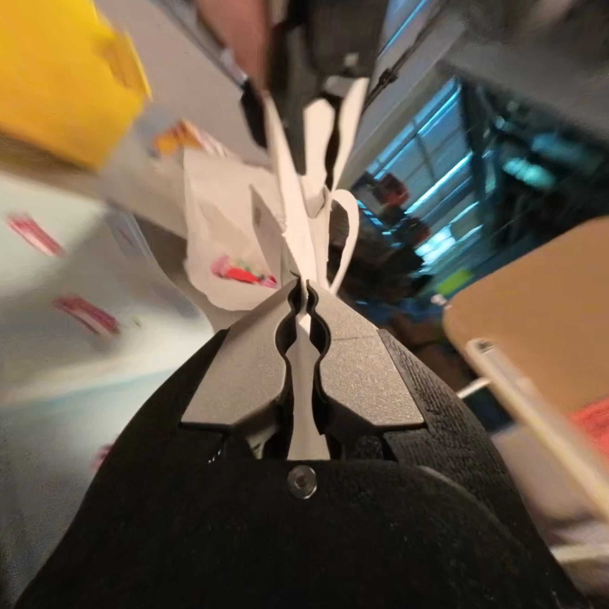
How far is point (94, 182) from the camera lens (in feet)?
0.881

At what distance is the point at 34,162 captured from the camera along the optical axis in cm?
23.0

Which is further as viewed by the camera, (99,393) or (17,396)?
(99,393)

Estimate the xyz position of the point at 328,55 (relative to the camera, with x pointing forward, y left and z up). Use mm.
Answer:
(126, -12, 122)

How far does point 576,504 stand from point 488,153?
4666 mm

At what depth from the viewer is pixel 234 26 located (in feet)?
0.437

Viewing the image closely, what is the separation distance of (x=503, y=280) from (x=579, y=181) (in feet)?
14.233

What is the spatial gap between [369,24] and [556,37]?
3.637 meters

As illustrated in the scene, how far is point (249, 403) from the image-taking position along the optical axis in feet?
0.228

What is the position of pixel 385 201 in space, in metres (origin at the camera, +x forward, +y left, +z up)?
(3.592, -1.135, 1.443)

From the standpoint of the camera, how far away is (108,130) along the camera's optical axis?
0.254m

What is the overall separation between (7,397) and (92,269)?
11.3 centimetres

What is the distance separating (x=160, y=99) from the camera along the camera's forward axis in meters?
2.203

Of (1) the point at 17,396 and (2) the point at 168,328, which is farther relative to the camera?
(2) the point at 168,328

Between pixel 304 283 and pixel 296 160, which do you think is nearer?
pixel 304 283

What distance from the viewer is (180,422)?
6.5 cm

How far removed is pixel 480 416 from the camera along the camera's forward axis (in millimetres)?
3313
